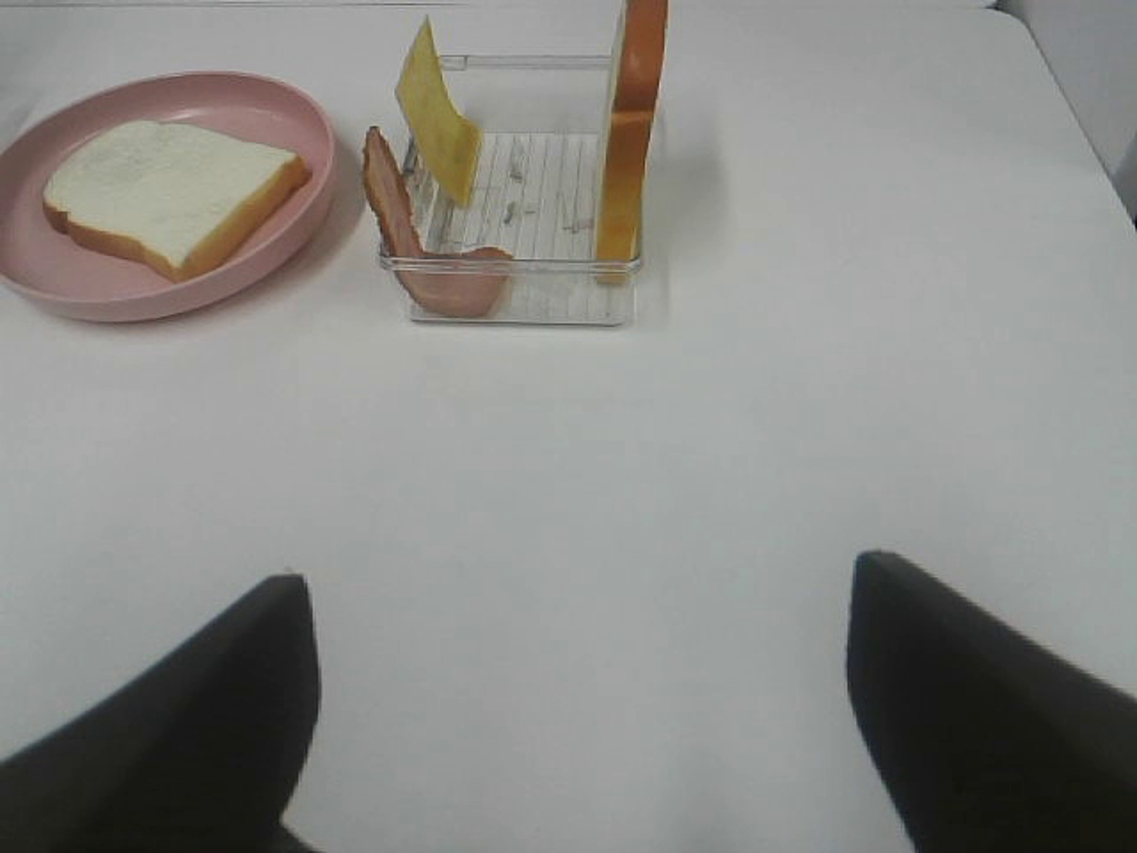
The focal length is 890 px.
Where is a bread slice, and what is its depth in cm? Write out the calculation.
Pixel: (167, 196)
Opposite edges: (56, 169), (261, 223)
Size in the image = √((261 - 56)² + (223 - 169)²) = 212 px
Physical size ≈ 12.8 cm
Depth = focal length × physical size / size in the image = 890 × 12.8 / 212 = 53.7 cm
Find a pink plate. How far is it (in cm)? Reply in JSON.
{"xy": [80, 283], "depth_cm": 48.9}
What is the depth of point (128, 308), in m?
0.455
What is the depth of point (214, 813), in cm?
8.9
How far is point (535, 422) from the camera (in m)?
0.429
